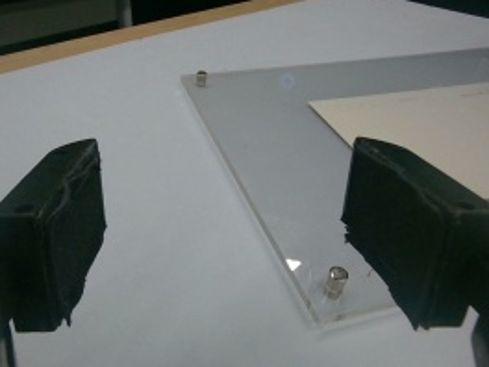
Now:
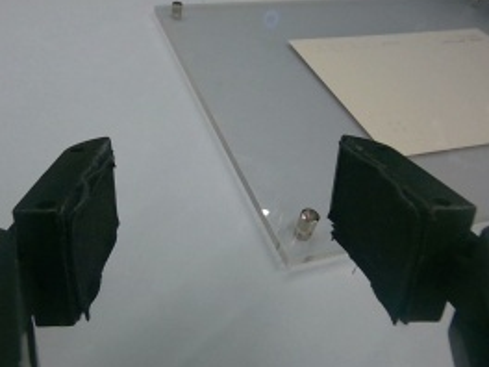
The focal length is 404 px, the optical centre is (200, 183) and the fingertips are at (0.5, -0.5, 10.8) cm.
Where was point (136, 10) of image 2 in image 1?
[163, 80]
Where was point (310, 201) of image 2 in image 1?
[338, 259]
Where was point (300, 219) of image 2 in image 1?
[329, 277]
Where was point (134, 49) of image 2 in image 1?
[162, 117]
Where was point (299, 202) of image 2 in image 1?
[327, 261]
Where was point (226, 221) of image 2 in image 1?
[255, 279]
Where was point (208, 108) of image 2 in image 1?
[233, 169]
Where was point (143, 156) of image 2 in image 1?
[167, 215]
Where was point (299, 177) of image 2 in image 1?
[325, 234]
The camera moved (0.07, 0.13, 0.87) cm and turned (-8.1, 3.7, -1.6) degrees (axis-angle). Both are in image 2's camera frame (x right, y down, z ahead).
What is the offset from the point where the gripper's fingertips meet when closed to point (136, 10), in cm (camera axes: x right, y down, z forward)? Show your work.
Match in image 1: (163, 80)
Lens distortion: small
Corrected for the turn = (163, 80) rotated by (8.1, -3.7, 1.6) degrees = (138, 14)
Parallax in y = 14 - 10 = 4 px, too small to triangulate
Depth ~ 32.6 cm
Right of the camera = (x - centre x) * depth / focal length = (136 - 200) * 32.6 / 404 = -5.2 cm
Down from the camera = (y - centre y) * depth / focal length = (10 - 183) * 32.6 / 404 = -14.0 cm
From the fingertips = (right, down, depth) - fingertips = (-5.2, -14.0, 32.6) - (0.5, -0.5, 10.8) = (-5.7, -13.5, 21.8) cm
Would closing now pinch that exact spot? no
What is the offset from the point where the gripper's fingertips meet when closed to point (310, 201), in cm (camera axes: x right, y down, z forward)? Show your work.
Match in image 1: (338, 259)
Lens distortion: small
Corrected for the turn = (338, 259) rotated by (8.1, -3.7, 1.6) degrees = (306, 203)
Parallax in x = 306 - 310 = -4 px, too small to triangulate
Depth ~ 19.1 cm
Right of the camera = (x - centre x) * depth / focal length = (310 - 200) * 19.1 / 404 = 5.2 cm
Down from the camera = (y - centre y) * depth / focal length = (201 - 183) * 19.1 / 404 = 0.9 cm
From the fingertips = (right, down, depth) - fingertips = (5.2, 0.9, 19.1) - (0.5, -0.5, 10.8) = (4.7, 1.4, 8.3) cm
Would closing now pinch that exact spot? no
